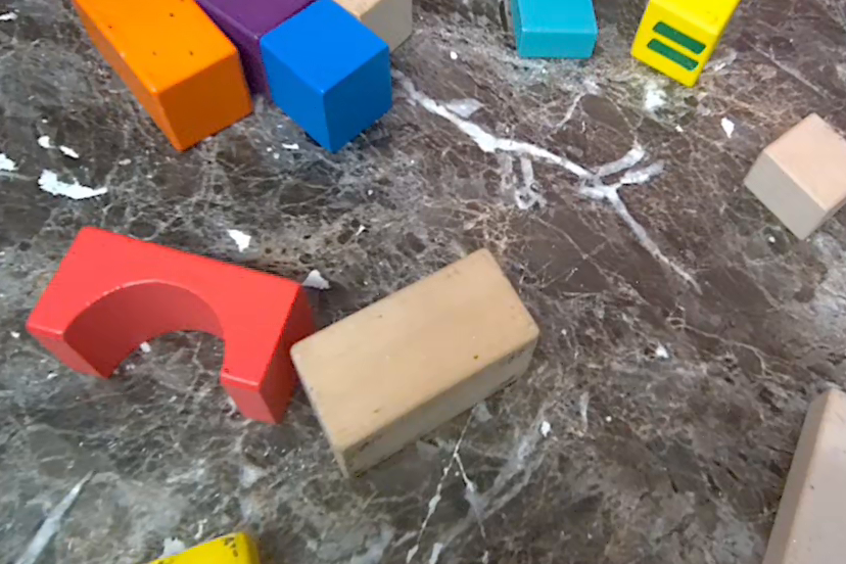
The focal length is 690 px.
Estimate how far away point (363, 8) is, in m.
0.236
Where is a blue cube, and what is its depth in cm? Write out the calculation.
Pixel: (325, 58)
Opposite edges: (287, 113), (367, 29)
Apparent span = sqrt((367 - 287)^2 + (113 - 29)^2) = 116 px
Physical span ≈ 3.8 cm
Depth = focal length * physical span / apparent span = 690 * 3.8 / 116 = 22.6 cm
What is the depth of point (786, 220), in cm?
24.6
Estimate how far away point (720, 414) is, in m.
0.212
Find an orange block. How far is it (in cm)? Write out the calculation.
Pixel: (161, 42)
Opposite edges: (120, 75), (201, 10)
Apparent span = sqrt((201 - 120)^2 + (75 - 10)^2) = 104 px
Physical span ≈ 3.2 cm
Depth = focal length * physical span / apparent span = 690 * 3.2 / 104 = 21.2 cm
